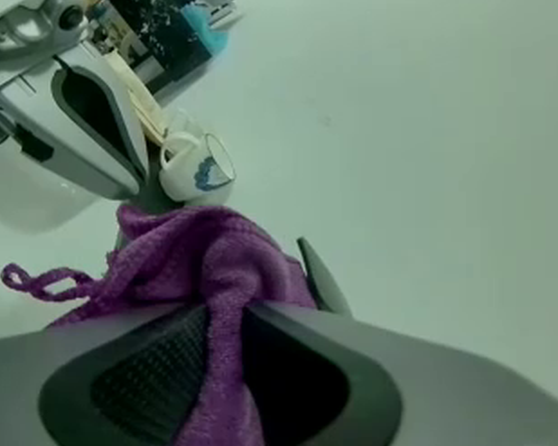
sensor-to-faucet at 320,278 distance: 14.7cm
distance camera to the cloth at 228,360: 11.0cm
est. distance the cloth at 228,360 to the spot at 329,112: 37.0cm
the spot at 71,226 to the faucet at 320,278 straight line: 29.3cm
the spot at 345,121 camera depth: 36.7cm
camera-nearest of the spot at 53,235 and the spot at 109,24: The spot at 53,235
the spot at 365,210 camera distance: 28.7cm
